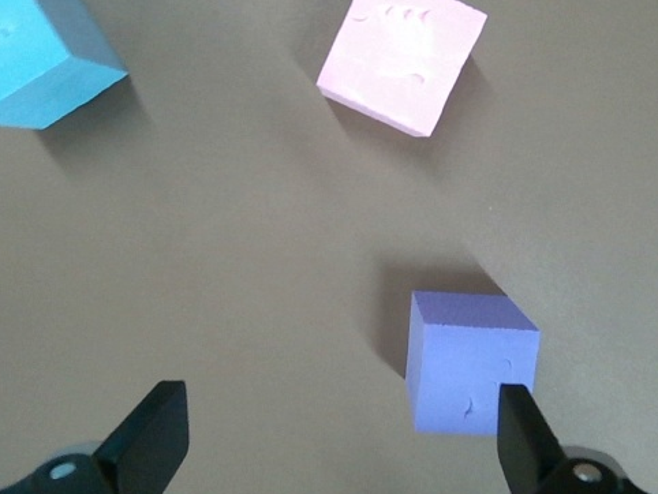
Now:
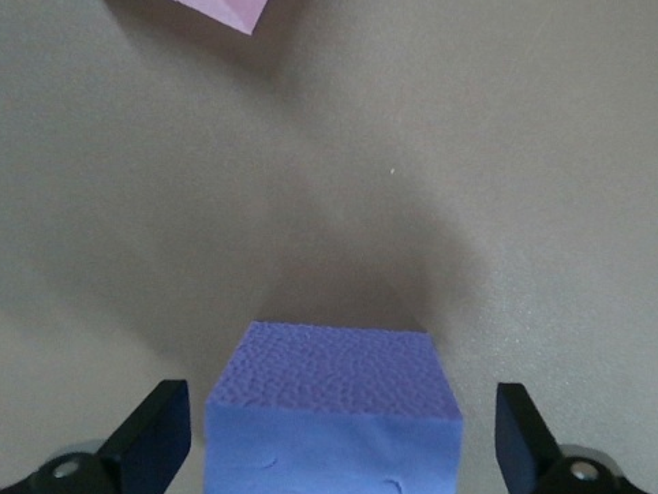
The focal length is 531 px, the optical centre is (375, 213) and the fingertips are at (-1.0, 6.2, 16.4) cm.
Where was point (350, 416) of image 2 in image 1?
[488, 329]
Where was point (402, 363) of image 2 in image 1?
[501, 309]
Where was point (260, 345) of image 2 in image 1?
[426, 301]
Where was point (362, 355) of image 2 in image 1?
[479, 305]
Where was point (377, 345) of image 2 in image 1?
[485, 301]
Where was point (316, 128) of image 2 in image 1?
[450, 186]
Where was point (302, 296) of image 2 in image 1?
[439, 277]
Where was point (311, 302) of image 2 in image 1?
[443, 280]
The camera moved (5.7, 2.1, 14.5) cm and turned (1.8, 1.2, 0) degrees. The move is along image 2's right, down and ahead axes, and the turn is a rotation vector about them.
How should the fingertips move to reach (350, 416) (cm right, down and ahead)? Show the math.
In image 1: (488, 329)
Lens distortion: small
With the camera's turn undone = (488, 329) rotated by (-1.8, -1.2, 0) degrees = (477, 346)
Shift in x = 477 − 350 = 127 px
Pixels from centre = 477 − 375 = 102 px
Depth = (focal length × move right − pixels from centre × move ahead) / shift = (531 × 5.7 − 102 × 14.5) / 127 = (3026.7 − 1479) / 127 = 1547.7 / 127 = 12.2 cm
Right of the camera = (x − centre x) × depth / focal length = (350 − 375) × 12.2 / 531 = -0.6 cm
Down from the camera = (y − centre y) × depth / focal length = (416 − 213) × 12.2 / 531 = 4.7 cm
From the fingertips = (right, down, depth) − fingertips = (-0.6, 4.7, 12.2) − (-1.0, 6.2, 16.4) = (0.4, -1.5, -4.2) cm
Between the fingers? no
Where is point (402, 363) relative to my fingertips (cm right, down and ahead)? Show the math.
In image 1: (501, 309)
Lens distortion: small
With the camera's turn undone = (501, 309) rotated by (-1.8, -1.2, 0) degrees = (490, 326)
Shift in x = 490 − 402 = 88 px
Pixels from centre = 490 − 375 = 115 px
Depth = (focal length × move right − pixels from centre × move ahead) / shift = (531 × 5.7 − 115 × 14.5) / 88 = (3026.7 − 1667.5) / 88 = 1359.2 / 88 = 15.4 cm
Right of the camera = (x − centre x) × depth / focal length = (402 − 375) × 15.4 / 531 = 0.8 cm
Down from the camera = (y − centre y) × depth / focal length = (363 − 213) × 15.4 / 531 = 4.4 cm
From the fingertips = (right, down, depth) − fingertips = (0.8, 4.4, 15.4) − (-1.0, 6.2, 16.4) = (1.8, -1.8, -1.0) cm
Between the fingers? no
